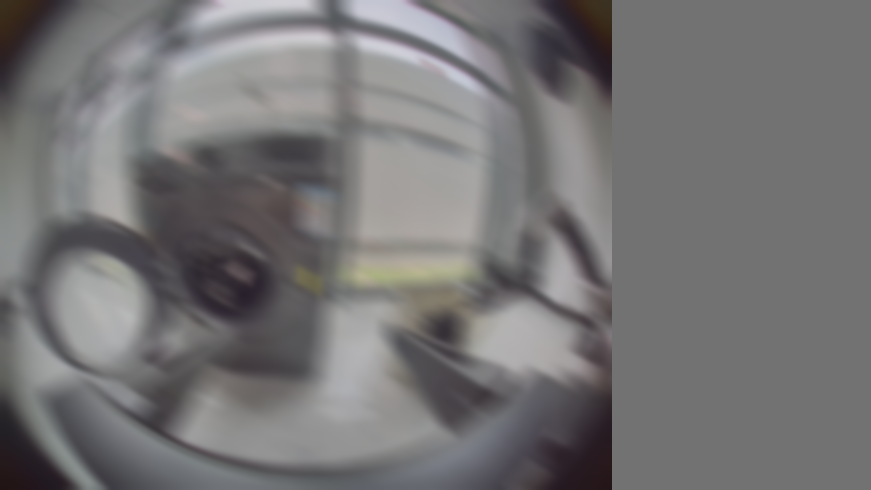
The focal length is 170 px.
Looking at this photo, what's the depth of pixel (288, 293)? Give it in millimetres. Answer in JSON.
{"value_mm": 447}
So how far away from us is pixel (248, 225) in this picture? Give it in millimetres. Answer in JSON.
{"value_mm": 392}
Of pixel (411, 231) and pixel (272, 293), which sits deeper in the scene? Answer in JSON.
{"value": "pixel (411, 231)"}
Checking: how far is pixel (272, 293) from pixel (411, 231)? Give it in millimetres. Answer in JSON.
{"value_mm": 1066}
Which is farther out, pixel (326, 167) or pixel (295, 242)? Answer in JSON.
{"value": "pixel (295, 242)"}
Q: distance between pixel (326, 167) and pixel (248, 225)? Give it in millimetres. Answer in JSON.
{"value_mm": 227}
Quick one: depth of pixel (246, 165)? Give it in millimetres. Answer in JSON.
{"value_mm": 336}
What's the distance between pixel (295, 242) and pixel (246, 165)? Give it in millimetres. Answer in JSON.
{"value_mm": 212}
